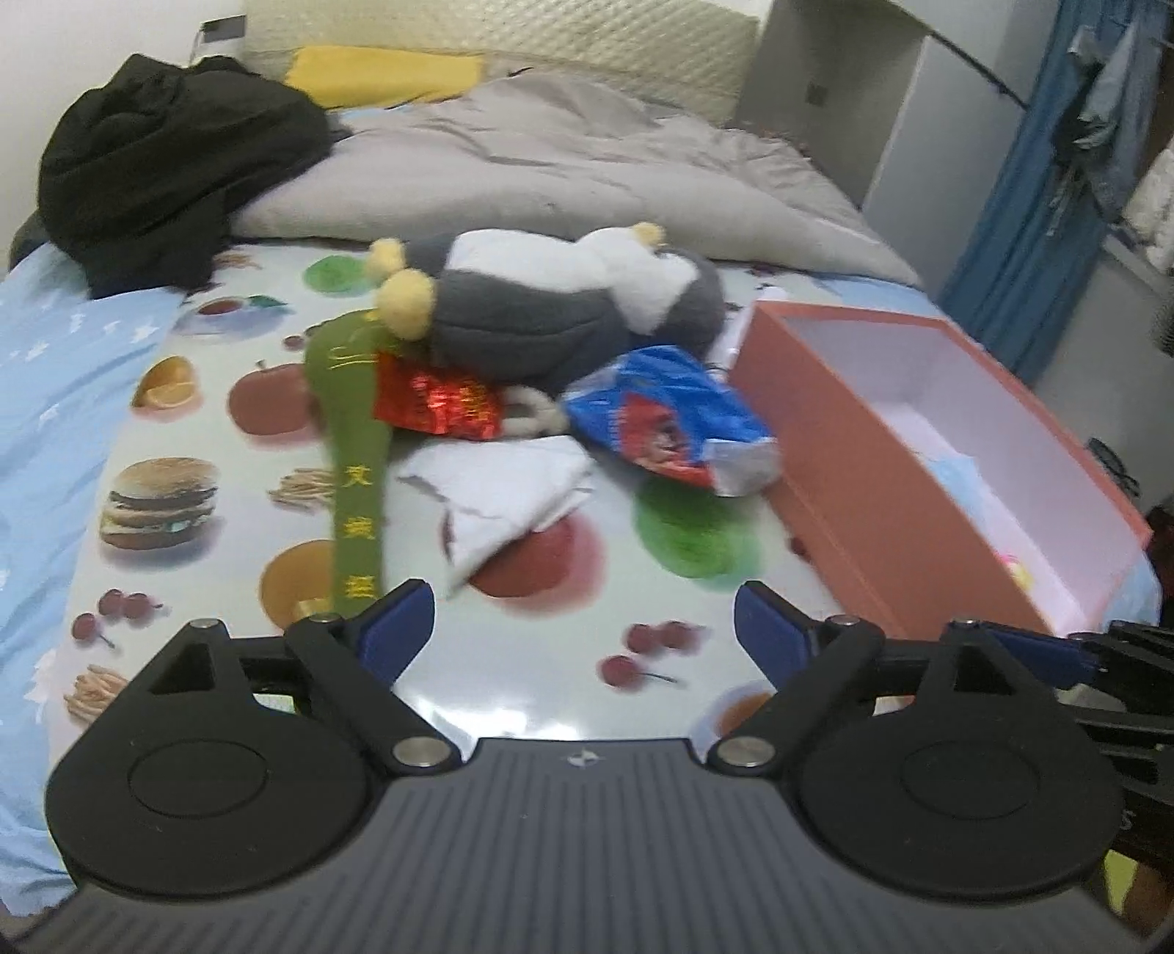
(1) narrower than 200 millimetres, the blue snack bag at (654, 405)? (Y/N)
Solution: Y
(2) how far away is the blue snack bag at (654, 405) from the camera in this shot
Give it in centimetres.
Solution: About 38.7 centimetres
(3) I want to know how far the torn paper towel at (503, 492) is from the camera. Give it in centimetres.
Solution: About 35.0 centimetres
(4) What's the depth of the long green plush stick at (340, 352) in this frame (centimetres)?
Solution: About 36.3 centimetres
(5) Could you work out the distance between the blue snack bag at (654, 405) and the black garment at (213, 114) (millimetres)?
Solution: About 643 millimetres
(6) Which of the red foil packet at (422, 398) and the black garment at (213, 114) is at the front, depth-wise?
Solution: The red foil packet
